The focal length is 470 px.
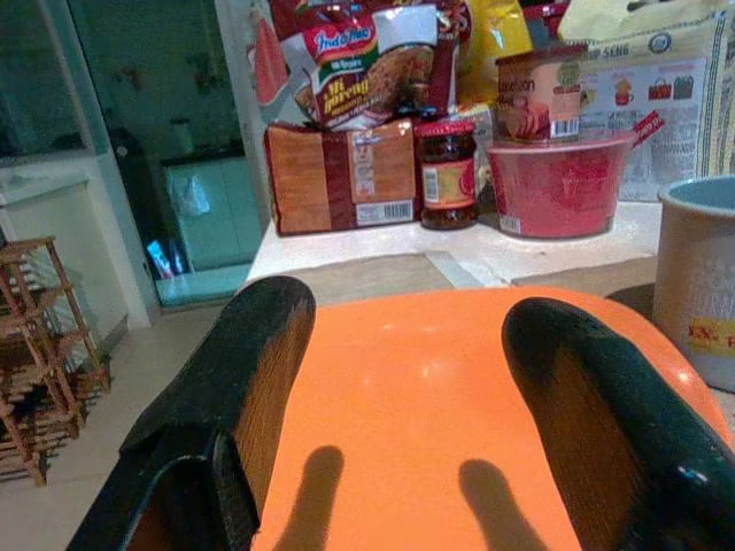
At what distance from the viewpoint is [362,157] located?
0.50 m

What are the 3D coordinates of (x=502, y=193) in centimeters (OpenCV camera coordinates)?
(12.2, -7.6, 43.2)

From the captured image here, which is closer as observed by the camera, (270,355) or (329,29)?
(270,355)

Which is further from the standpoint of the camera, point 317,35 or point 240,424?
point 317,35

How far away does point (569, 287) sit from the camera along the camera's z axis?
322 millimetres

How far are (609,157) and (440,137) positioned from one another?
0.15 meters

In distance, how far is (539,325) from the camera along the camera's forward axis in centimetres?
9.1

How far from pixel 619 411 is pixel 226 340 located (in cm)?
6.0

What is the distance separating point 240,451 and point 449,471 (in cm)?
13.0

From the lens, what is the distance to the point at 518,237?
442mm

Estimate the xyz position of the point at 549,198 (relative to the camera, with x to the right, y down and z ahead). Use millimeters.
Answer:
(154, -66, 400)

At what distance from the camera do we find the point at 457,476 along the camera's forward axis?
0.560 feet

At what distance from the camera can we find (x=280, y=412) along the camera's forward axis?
85 millimetres

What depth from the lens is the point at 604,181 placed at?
1.277 ft

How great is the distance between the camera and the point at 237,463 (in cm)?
6.3

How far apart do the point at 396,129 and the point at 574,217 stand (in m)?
0.20

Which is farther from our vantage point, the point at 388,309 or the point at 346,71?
the point at 346,71
